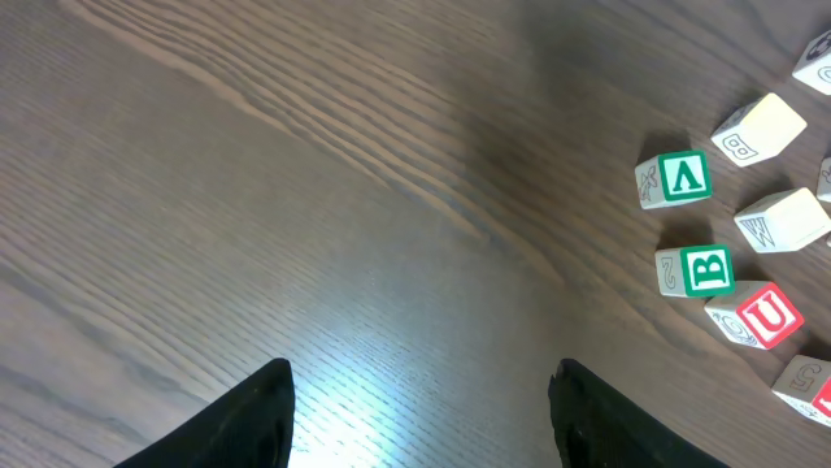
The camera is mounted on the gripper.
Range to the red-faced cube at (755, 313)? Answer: 25.0 centimeters
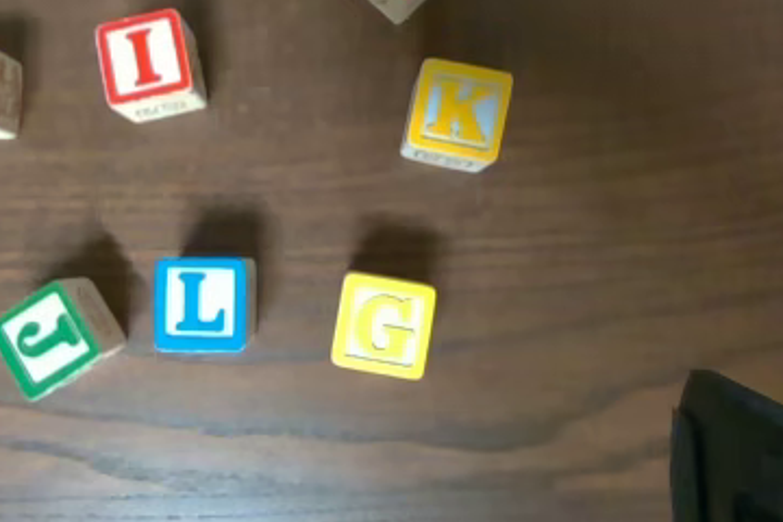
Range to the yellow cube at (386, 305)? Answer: 22.9 centimeters
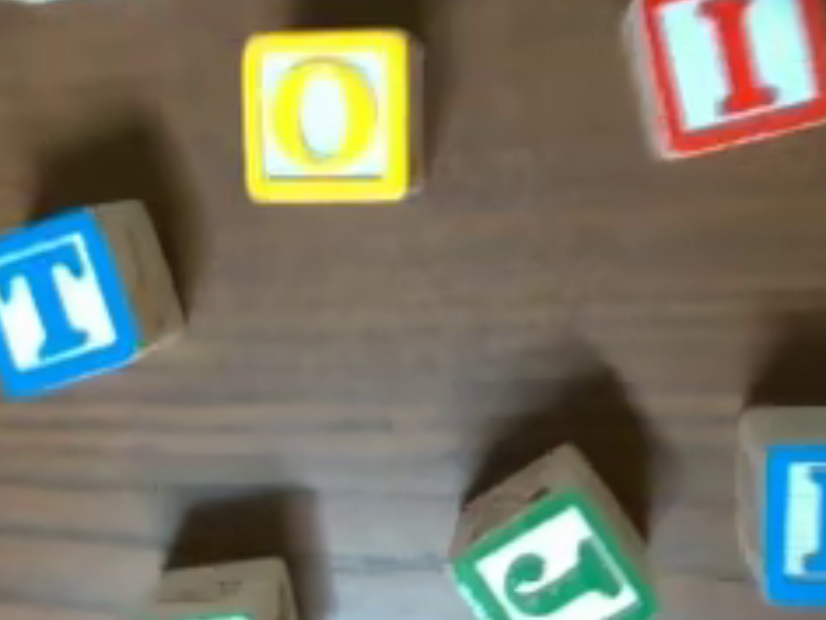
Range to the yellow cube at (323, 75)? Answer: 20.3 centimeters
